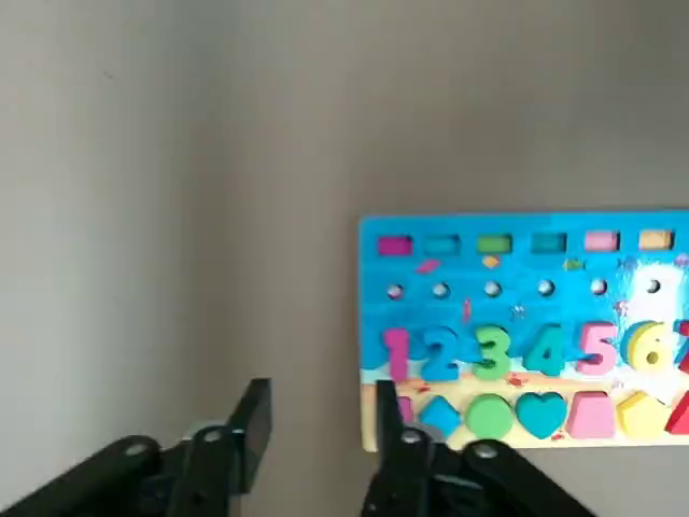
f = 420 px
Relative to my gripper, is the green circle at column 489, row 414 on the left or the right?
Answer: right
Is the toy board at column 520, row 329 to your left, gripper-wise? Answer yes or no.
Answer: No.
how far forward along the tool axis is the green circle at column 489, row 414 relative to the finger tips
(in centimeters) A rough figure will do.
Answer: 14
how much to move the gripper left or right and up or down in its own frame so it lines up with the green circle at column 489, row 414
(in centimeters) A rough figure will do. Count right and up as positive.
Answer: [11, -8]
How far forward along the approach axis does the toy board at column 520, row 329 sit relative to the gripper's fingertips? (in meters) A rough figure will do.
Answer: 0.15
